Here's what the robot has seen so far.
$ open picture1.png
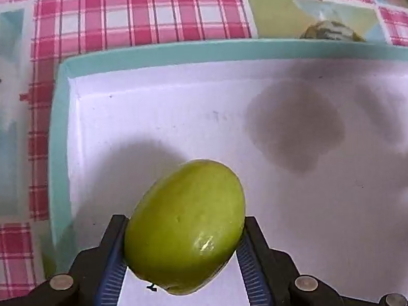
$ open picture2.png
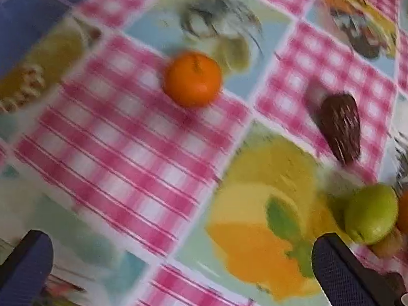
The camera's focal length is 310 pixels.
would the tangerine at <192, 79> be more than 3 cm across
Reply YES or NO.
YES
